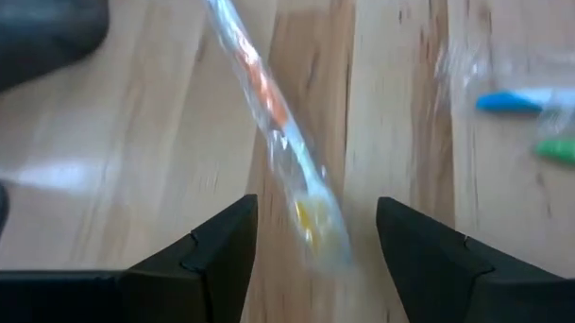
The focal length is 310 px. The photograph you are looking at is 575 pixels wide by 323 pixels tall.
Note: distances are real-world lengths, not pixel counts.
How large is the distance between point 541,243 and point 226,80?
15.6 centimetres

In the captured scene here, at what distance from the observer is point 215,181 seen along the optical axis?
0.148 m

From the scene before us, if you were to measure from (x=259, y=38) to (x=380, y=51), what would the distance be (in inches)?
2.60

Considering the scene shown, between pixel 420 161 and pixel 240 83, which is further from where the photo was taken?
pixel 240 83

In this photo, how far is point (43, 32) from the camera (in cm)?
17.7

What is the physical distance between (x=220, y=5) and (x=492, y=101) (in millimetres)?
154

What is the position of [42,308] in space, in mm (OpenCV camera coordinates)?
(-28, 17, 35)

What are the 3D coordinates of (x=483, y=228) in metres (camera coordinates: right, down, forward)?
(0.076, 0.026, 0.116)

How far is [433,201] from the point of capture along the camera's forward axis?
0.123 m

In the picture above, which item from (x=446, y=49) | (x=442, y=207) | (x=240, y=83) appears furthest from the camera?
(x=240, y=83)

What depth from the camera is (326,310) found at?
4.70 inches

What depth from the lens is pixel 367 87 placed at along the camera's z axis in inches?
5.71

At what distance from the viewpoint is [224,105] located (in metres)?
0.160

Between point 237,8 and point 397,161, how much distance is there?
12.8 centimetres

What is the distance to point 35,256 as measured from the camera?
0.158 metres

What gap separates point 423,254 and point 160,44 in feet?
0.594

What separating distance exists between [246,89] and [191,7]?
0.075 meters

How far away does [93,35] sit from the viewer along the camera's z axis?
190 mm

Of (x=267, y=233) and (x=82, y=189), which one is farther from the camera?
(x=82, y=189)

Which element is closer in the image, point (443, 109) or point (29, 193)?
point (443, 109)

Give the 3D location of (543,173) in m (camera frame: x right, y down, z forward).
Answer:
(0.100, 0.005, 0.117)

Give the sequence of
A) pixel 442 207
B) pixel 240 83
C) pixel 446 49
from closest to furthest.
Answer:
pixel 442 207
pixel 446 49
pixel 240 83

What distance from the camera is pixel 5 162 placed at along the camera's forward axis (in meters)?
0.183
